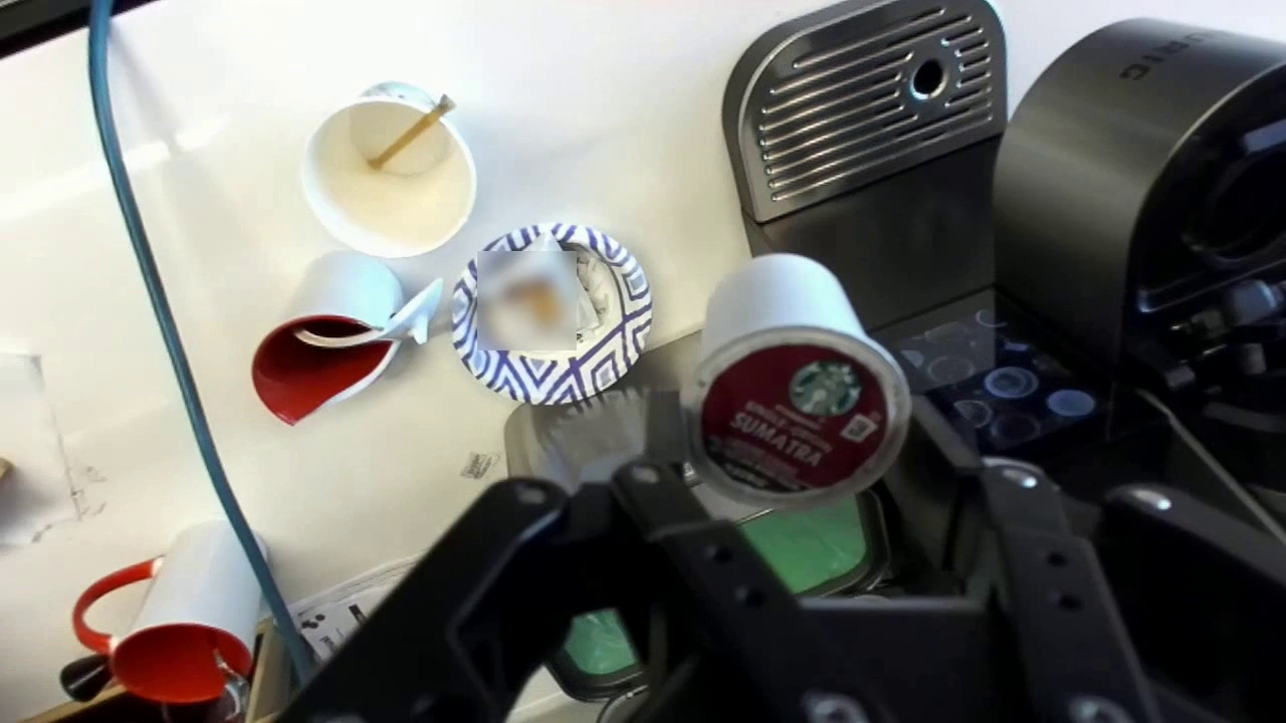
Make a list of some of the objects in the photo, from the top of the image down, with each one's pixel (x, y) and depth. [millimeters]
white paper cup: [421, 198], 435 mm
black coffee maker: [1139, 207], 290 mm
red and white cup: [342, 293], 463 mm
patterned paper bowl: [599, 360], 595 mm
red and white cup: [202, 600], 551 mm
white mug red handle: [95, 641], 534 mm

